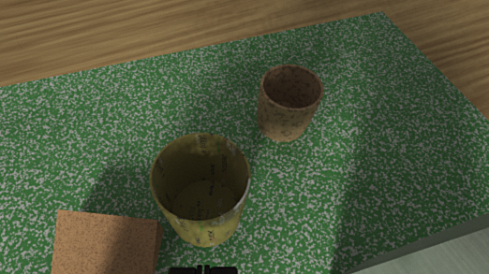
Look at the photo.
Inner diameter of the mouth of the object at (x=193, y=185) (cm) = 6
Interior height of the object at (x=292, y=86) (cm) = 4
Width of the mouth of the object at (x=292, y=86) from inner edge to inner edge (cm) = 5
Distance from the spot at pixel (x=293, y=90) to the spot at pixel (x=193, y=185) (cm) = 13
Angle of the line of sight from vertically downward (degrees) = 35
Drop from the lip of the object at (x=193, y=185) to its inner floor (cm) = 6
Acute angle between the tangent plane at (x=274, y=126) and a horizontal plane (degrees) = 86
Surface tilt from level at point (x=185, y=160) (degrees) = 88
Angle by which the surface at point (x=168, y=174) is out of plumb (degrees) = 2
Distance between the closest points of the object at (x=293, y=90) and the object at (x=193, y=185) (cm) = 6
